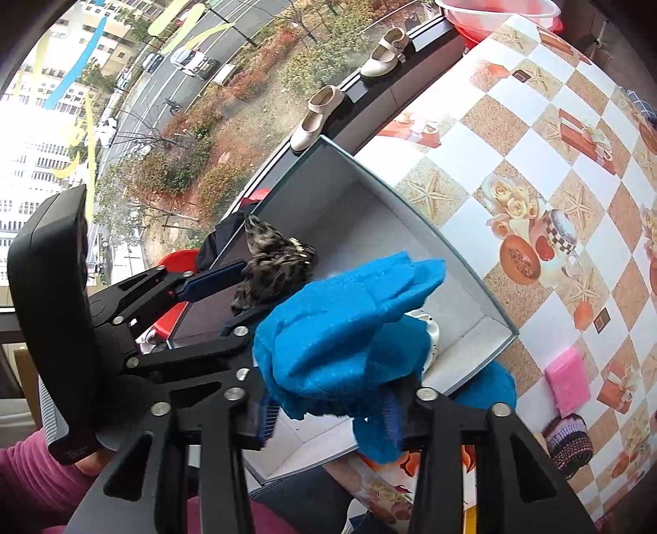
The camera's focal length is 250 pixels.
<question>Please identify which of point (210, 334) and point (497, 329) is nearest the camera.</question>
<answer>point (497, 329)</answer>
<question>Tell me: point (506, 100) or point (281, 173), which is nearer the camera?</question>
<answer>point (506, 100)</answer>
<question>Please report the distance between the lens and point (516, 272). (in inches) Just the number.</question>
<answer>8.0</answer>
<question>Could you check if point (334, 72) is closer to the camera than 100 in? Return a boolean.</question>
<answer>True</answer>
<question>camera to point (465, 227) distance pls
(in inches) Just the number.</question>
<answer>8.8</answer>
<question>How far is it from point (334, 72) over to point (506, 100)? (in inches) Just the number.</question>
<answer>78.3</answer>
